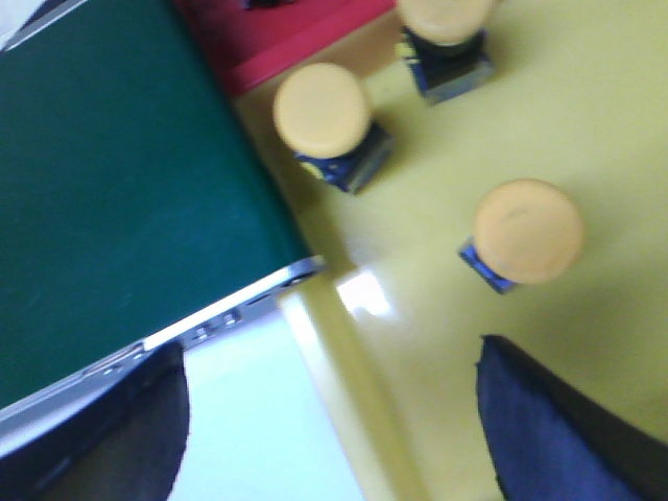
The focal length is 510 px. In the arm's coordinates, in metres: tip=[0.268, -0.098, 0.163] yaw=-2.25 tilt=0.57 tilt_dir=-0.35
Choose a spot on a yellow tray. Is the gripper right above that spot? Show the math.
Yellow tray: pixel (583, 135)
Going straight down, the gripper lands at: (402, 350)
Offset right in the image ≈ 0.094 m
Offset up in the image ≈ 0.104 m
Image right, in the arm's axes = (cos(yaw), sin(yaw)) = (cos(-2.25), sin(-2.25)) = (-0.628, -0.778)
Image up, in the arm's axes = (-sin(yaw), cos(yaw)) = (0.778, -0.628)
Move = offset right * image right + offset up * image up = 0.094 * (-0.628, -0.778) + 0.104 * (0.778, -0.628) = (0.022, -0.138) m
Target = tip + move = (0.268, -0.098) + (0.022, -0.138) = (0.290, -0.236) m
Length of the move = sqrt(0.022^2 + (-0.138)^2) = 0.140 m
Lined up (within 0.02 m)? 0.140 >= 0.02, so no
